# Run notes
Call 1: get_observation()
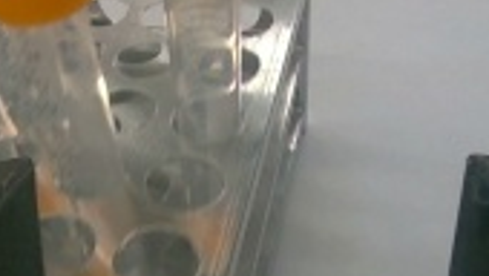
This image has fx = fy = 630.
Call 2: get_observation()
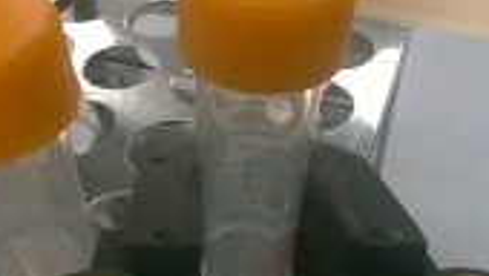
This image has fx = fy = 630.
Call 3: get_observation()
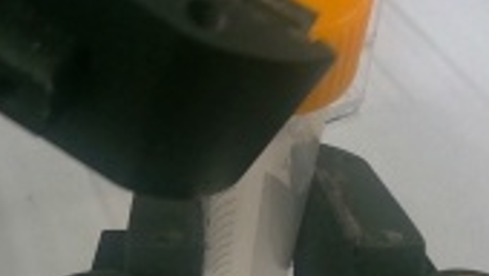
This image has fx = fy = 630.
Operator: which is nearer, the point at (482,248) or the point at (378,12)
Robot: the point at (482,248)
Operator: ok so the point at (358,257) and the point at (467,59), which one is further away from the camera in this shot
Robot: the point at (467,59)
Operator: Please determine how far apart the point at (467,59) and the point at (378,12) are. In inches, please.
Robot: 1.6 inches
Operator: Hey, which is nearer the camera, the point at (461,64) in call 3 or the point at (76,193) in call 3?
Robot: the point at (76,193) in call 3
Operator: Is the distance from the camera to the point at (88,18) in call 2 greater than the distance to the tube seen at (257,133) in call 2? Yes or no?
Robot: yes
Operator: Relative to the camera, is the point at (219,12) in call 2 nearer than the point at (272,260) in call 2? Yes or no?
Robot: yes
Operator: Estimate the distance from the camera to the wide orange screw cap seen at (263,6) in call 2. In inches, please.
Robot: 2.5 inches
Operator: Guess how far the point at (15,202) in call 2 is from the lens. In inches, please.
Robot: 2.9 inches
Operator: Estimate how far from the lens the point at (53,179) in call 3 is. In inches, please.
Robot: 8.5 inches
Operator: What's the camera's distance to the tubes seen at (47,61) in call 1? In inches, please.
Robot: 4.8 inches
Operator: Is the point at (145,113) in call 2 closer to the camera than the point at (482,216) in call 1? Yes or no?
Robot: no
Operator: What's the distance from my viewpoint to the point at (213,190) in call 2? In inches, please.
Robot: 3.3 inches
